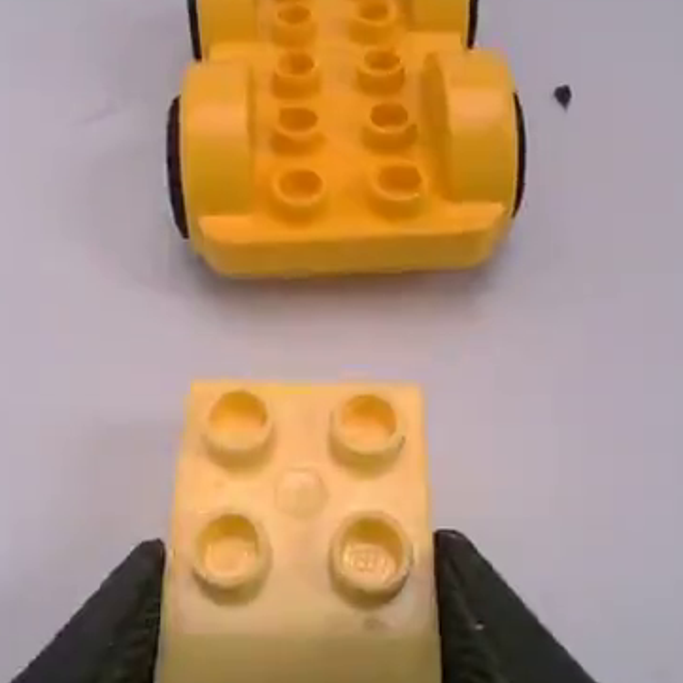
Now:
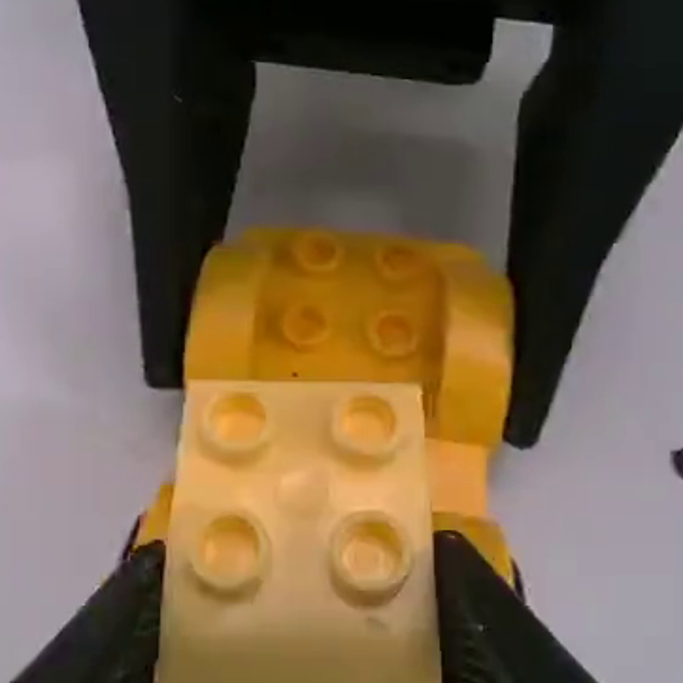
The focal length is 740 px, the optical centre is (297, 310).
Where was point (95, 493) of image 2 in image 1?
[50, 159]
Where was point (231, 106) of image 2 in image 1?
moved
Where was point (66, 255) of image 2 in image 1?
[28, 18]
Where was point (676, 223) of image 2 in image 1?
out of view
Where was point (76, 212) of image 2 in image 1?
out of view
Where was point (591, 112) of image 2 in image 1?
out of view
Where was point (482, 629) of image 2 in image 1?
on the gripper
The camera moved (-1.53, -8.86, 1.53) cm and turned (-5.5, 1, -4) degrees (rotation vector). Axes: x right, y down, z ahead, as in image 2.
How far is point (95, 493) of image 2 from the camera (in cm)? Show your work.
Same point in image 1: (50, 159)
Lens distortion: small
With the camera's turn undone = (50, 159) rotated by (5.5, -1, 4) degrees = (43, 64)
Disparity in y = 64 - 493 = -429 px
Pixels from centre = 64 - 310 = -246 px
Depth = (focal length * move down - pixels from centre * move ahead) / disparity = (740 * (-8.86) - (-246) * 1.53) / (-429) = (-6556.4 - (-376.38)) / (-429) = -6180.02 / (-429) = 14.4 cm
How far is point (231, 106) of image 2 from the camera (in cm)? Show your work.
Same point in image 1: it moved, so can't triangulate
Depth: about 14.8 cm
